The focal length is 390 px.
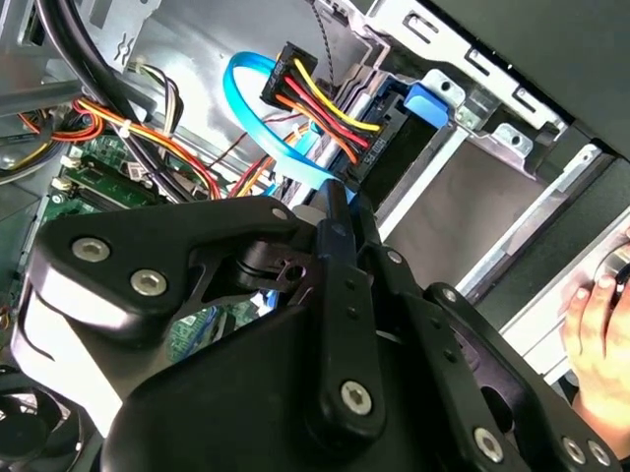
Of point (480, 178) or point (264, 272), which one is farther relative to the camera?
point (480, 178)

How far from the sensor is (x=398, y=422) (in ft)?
0.236

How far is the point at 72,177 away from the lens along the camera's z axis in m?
0.276

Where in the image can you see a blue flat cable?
(241, 108)

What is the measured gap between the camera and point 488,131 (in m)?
0.149

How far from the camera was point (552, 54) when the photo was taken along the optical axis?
0.407 feet

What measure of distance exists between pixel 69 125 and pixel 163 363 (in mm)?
265

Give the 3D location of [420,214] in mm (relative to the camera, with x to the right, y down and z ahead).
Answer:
(80, -14, 291)

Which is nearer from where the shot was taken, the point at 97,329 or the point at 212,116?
the point at 97,329

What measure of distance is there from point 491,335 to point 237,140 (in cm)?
25.0

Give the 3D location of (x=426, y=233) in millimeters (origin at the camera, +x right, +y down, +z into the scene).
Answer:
(78, 0, 269)

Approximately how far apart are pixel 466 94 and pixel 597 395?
0.388 meters

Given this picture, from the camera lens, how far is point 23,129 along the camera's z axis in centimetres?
28.0

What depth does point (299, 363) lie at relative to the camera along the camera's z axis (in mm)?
75

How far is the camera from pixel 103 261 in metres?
0.070

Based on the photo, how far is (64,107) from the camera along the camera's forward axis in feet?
0.870

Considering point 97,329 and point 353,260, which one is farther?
point 353,260

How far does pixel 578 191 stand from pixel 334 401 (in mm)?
134
